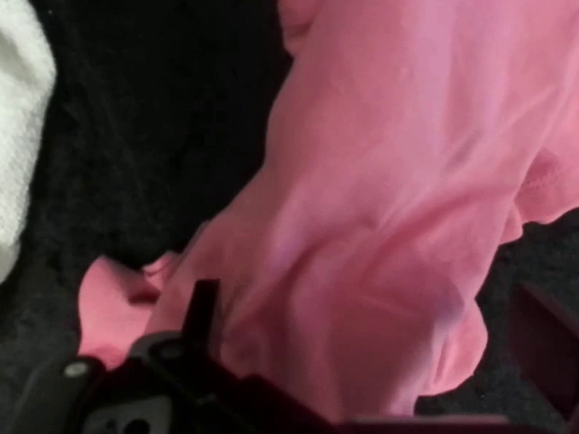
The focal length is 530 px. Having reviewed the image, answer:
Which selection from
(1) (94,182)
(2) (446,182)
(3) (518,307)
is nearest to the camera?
(3) (518,307)

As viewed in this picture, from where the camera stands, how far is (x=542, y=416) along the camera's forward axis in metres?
0.27

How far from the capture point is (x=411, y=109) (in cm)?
16.1

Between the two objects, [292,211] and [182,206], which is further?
[182,206]

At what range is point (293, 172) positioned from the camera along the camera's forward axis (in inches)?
6.45

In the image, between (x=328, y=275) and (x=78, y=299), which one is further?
(x=78, y=299)

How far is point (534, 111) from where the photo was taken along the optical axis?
0.589 ft

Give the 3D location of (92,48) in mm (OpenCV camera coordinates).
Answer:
(-71, -61, 190)

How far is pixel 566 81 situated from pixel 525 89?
0.048ft

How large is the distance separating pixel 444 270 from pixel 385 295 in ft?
0.07

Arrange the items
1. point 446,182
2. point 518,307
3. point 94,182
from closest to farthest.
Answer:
point 518,307 → point 446,182 → point 94,182

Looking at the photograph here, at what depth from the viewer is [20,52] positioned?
0.18 metres

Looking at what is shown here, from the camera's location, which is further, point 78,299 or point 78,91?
point 78,299

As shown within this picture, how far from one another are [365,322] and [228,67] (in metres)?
0.10

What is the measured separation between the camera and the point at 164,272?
210 mm

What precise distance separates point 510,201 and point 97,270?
0.15m

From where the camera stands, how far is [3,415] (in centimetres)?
22.6

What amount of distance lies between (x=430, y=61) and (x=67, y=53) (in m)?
0.12

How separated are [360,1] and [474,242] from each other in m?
0.09

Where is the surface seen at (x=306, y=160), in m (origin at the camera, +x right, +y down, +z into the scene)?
(0.005, -0.017, 0.162)

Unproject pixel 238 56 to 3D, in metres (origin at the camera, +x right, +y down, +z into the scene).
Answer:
(-0.019, -0.060, 0.199)

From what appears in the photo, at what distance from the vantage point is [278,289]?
6.58 inches

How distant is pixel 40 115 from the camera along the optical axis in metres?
0.18
